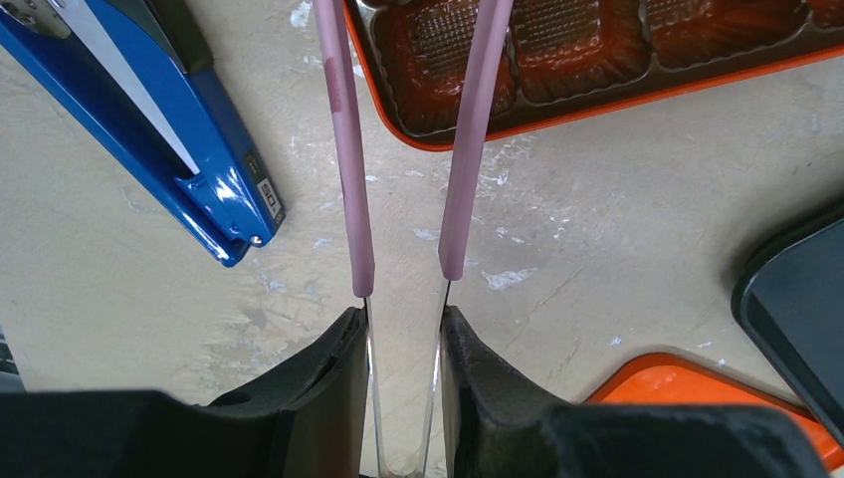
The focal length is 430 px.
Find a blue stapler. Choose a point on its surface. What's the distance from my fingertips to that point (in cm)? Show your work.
Where the fingertips would meet: at (405, 316), depth ≈ 14.8 cm
Blue stapler: at (115, 54), depth ≈ 17.2 cm
Ahead = object depth - fingertip depth = 17.2 - 14.8 = 2.4 cm
Right of the fingertips ≈ -12.0 cm
Down from the fingertips ≈ -10.2 cm
Total distance = √(ahead² + right² + down²) = √(2.4² + (-12.0)² + (-10.2)²) = 15.9 cm
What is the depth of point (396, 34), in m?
0.17
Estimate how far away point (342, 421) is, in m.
0.09
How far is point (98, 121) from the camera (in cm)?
17.9
